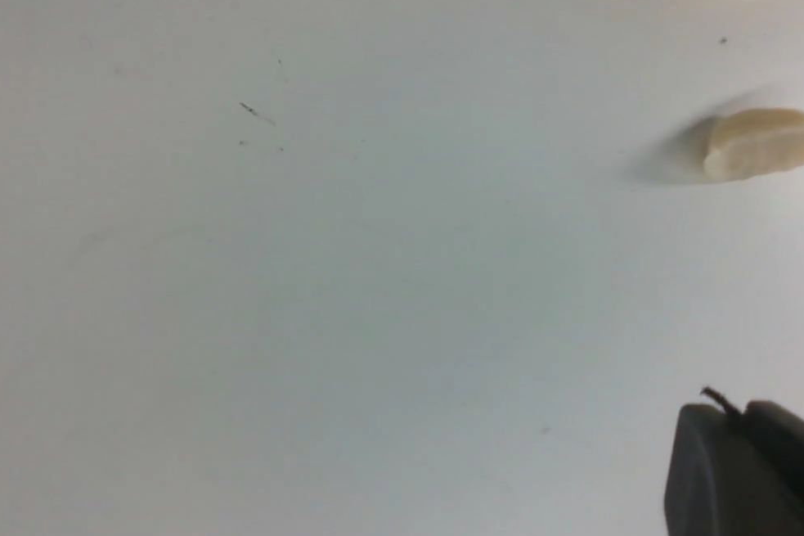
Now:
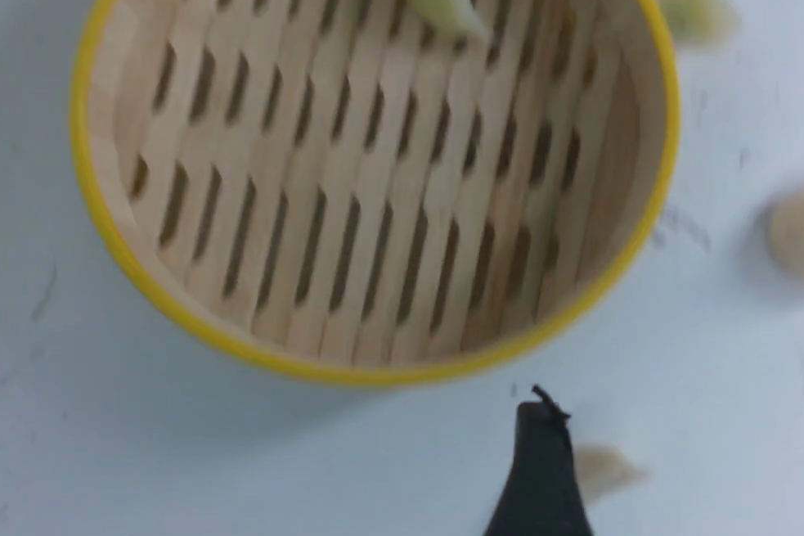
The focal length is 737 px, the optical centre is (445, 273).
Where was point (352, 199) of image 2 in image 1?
out of view
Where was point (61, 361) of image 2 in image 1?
out of view
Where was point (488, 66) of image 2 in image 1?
out of view
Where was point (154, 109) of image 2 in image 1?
out of view
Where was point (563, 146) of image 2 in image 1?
out of view
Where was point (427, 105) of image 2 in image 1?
out of view
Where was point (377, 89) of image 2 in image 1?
out of view
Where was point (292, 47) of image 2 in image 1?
out of view
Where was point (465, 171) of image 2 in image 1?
out of view
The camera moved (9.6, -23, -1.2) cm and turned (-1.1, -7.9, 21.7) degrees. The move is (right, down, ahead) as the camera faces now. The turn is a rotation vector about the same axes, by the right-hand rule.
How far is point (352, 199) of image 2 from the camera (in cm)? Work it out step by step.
In image 1: out of view, so can't triangulate
Depth ≈ 30.4 cm
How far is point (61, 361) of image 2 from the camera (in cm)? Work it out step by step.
In image 1: out of view, so can't triangulate
Depth ≈ 31.6 cm
